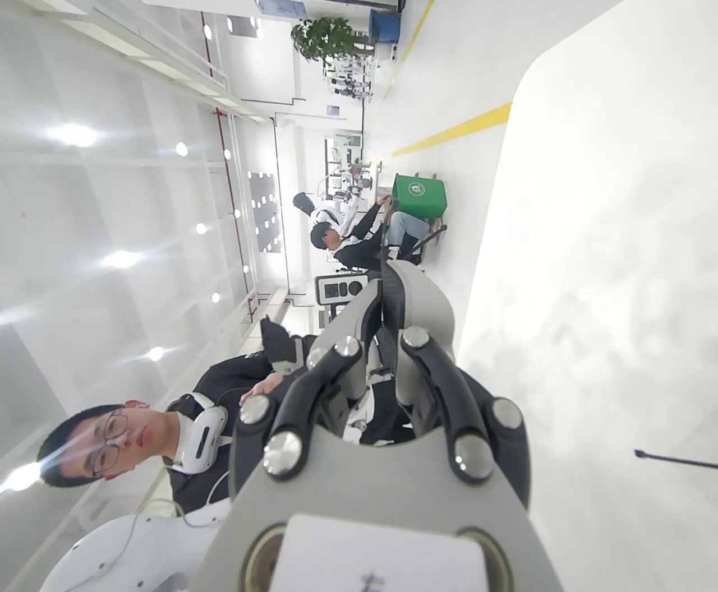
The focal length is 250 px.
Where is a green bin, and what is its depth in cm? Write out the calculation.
Location: (422, 198)
Edge pixels: (392, 194), (446, 201)
Size in pixels = √((446 - 392)² + (201 - 194)²) = 54 px
True size ≈ 48.9 cm
Depth = focal length · true size / size in pixels = 250 · 48.9 / 54 = 226.4 cm
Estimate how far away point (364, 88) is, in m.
5.707
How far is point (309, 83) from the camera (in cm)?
624.0
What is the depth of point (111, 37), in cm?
342.2
